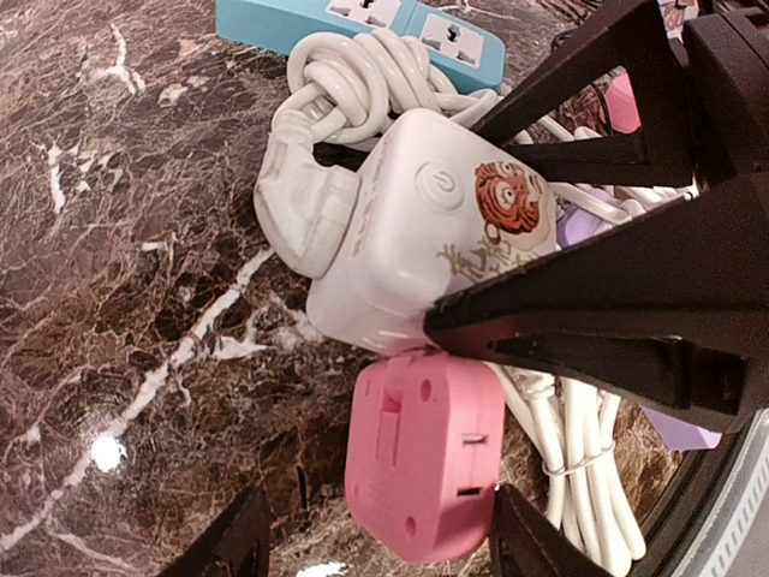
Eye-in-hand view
The gripper's remaining advance to be level with the blue power strip at (469, 53) is 0.157 m.
In the wrist camera frame, the gripper points at the blue power strip at (469, 53) by going up.
With the gripper as reference, the blue power strip at (469, 53) sits to the right.
To center the pink block at (428, 414) on the tool axis, the gripper moves 0.010 m right and 0.021 m up.
The distance between the lens and the pink block at (428, 414) is 0.096 m.
